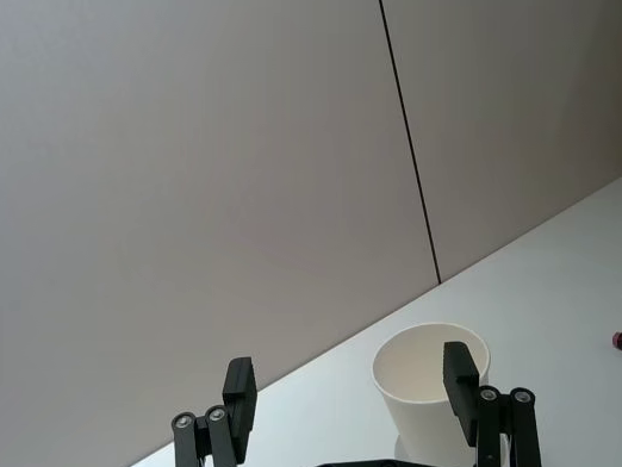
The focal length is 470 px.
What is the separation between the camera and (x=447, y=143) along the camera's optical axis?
23.15 inches

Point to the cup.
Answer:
[428, 387]

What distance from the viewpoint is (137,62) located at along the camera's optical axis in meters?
0.406

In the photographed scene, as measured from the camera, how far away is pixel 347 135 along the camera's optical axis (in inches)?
20.41

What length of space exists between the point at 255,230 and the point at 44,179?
197 millimetres

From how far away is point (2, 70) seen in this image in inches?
14.39

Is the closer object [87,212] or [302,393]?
[87,212]

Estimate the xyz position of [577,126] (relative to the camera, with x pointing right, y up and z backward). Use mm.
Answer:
(411, 164, -698)

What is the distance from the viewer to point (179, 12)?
1.349ft

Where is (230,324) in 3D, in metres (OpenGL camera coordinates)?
(-0.085, -0.097, -0.509)

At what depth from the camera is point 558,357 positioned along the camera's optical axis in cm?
45.9

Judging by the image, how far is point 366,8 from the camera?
49.2cm

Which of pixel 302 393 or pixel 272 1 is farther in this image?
pixel 302 393

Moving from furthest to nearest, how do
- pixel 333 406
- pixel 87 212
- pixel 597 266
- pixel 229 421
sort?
pixel 597 266 → pixel 333 406 → pixel 87 212 → pixel 229 421

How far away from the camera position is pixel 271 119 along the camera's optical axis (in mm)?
474

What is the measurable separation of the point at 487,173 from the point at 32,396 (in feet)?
1.895

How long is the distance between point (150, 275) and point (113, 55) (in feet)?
0.663

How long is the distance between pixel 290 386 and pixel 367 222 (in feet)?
0.672
